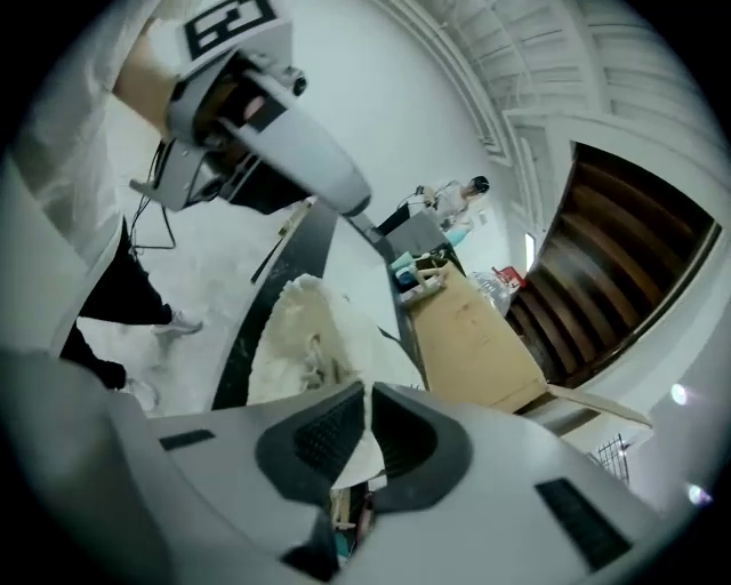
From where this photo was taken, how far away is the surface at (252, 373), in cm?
approximately 13.9 centimeters
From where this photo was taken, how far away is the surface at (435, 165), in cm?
approximately 188.5 centimeters
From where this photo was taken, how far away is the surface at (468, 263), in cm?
approximately 306.5 centimeters
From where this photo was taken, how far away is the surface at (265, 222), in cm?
approximately 143.0 centimeters
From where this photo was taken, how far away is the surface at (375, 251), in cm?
approximately 72.4 centimeters
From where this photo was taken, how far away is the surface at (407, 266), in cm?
approximately 65.2 centimeters
